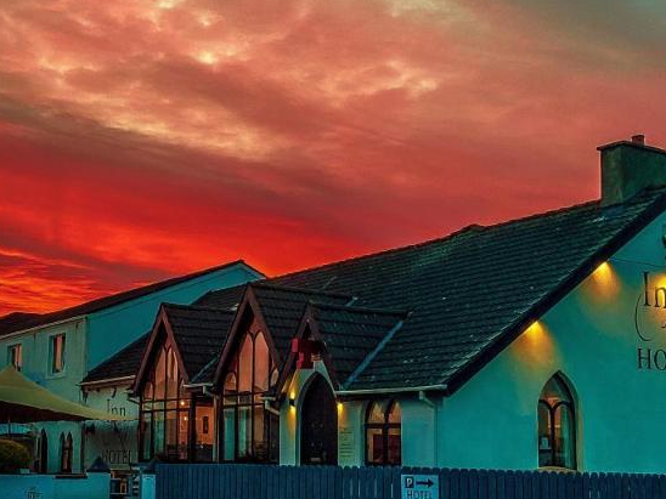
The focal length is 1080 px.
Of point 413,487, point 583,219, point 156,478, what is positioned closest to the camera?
point 413,487

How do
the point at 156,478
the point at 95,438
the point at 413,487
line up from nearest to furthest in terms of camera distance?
the point at 413,487, the point at 156,478, the point at 95,438

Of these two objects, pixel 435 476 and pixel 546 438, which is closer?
pixel 435 476

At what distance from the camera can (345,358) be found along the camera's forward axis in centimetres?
2636

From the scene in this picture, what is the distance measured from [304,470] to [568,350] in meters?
8.46

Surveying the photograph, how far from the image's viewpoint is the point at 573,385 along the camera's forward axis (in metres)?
26.4

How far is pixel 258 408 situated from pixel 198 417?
3846mm

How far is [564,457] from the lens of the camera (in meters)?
26.3

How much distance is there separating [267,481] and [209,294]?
27.6m

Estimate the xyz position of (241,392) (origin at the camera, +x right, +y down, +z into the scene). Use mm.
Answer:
(-2581, 4055, 30174)

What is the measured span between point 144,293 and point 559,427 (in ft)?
85.9

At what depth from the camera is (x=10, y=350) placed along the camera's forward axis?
5314 cm

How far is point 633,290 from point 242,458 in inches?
453

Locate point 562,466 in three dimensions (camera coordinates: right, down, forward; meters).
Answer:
(5.39, 5.18, 26.05)

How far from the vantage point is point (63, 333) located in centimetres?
4777

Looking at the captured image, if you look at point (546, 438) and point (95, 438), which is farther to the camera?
point (95, 438)

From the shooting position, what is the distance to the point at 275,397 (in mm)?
28064

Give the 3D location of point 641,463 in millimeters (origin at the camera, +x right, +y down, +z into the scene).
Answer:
(7545, 5322, 27385)

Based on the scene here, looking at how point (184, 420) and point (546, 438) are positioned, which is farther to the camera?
point (184, 420)

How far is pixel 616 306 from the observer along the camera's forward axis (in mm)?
27749

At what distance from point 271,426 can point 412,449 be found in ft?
22.2

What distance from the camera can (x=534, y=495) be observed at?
68.7ft

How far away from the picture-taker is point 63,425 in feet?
147
